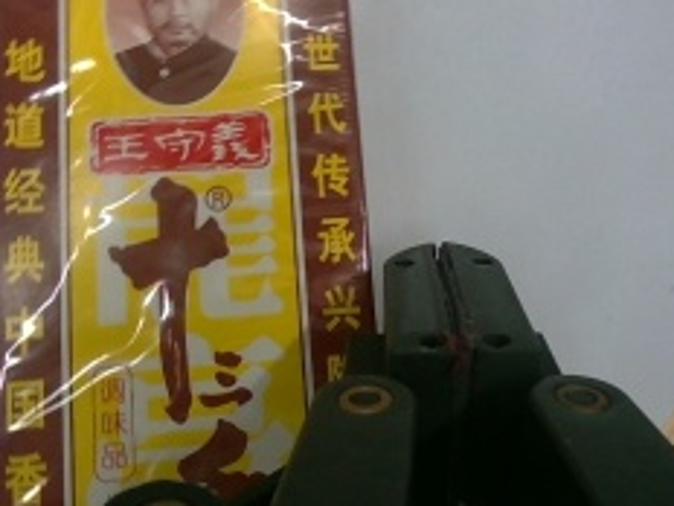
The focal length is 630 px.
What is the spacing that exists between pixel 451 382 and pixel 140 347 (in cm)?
5.3

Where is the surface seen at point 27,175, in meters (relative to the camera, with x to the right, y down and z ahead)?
(-0.051, -0.013, 0.107)

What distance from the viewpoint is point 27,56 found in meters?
0.111

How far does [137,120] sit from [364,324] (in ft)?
0.171

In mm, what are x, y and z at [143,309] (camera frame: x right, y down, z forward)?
(-31, 9, 105)

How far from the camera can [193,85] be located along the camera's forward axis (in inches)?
4.39

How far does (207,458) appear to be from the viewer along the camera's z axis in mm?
95

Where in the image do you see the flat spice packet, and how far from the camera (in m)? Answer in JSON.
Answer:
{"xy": [175, 263], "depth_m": 0.106}

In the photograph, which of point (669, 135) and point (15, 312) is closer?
point (15, 312)

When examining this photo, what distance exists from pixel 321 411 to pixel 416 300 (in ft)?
0.083

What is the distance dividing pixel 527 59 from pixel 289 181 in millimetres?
62

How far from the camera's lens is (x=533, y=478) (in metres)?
0.070

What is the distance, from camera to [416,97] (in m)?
0.132

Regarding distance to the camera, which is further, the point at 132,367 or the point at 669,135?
the point at 669,135

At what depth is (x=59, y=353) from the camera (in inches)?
4.04

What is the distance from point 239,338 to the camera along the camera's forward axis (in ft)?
0.346

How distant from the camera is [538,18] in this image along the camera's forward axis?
0.449ft
